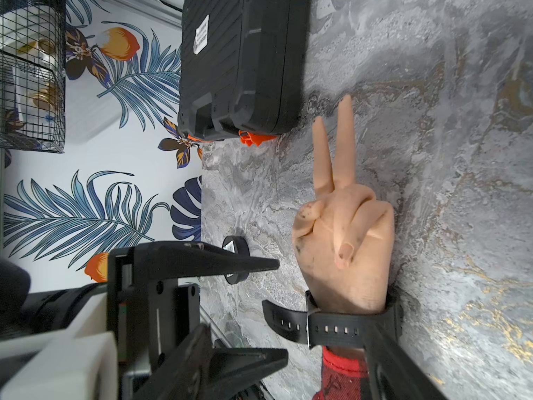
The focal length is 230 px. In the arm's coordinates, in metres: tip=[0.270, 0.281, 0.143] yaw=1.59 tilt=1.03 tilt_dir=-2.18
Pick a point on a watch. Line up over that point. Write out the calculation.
Watch: pixel (314, 327)
Spot straight below the gripper: (436, 285)
Error right in the image ~ -0.041 m
Error up in the image ~ -0.022 m
Image right, in the arm's axes = (cos(yaw), sin(yaw)) = (cos(1.59), sin(1.59)) = (-0.019, 1.000)
Image up, in the arm's axes = (-sin(yaw), cos(yaw)) = (-1.000, -0.019)
Move = error right * image right + error up * image up = -0.041 * (-0.019, 1.000) + (-0.022) * (-1.000, -0.019) = (0.023, -0.041) m
New position = tip + move = (0.270, 0.281) + (0.023, -0.041) = (0.293, 0.240) m
Length of the move = sqrt(0.023**2 + (-0.041)**2) = 0.047 m
Lined up already (within 0.02 m)? 0.047 >= 0.02, so no
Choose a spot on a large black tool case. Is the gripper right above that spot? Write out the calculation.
Large black tool case: pixel (245, 36)
Spot straight below the gripper: (436, 285)
Error right in the image ~ -0.154 m
Error up in the image ~ 0.236 m
Image right, in the arm's axes = (cos(yaw), sin(yaw)) = (cos(1.59), sin(1.59)) = (-0.019, 1.000)
Image up, in the arm's axes = (-sin(yaw), cos(yaw)) = (-1.000, -0.019)
Move = error right * image right + error up * image up = -0.154 * (-0.019, 1.000) + 0.236 * (-1.000, -0.019) = (-0.233, -0.158) m
New position = tip + move = (0.270, 0.281) + (-0.233, -0.158) = (0.037, 0.123) m
Length of the move = sqrt((-0.233)**2 + (-0.158)**2) = 0.282 m
Lined up (within 0.02 m)? 0.282 >= 0.02, so no
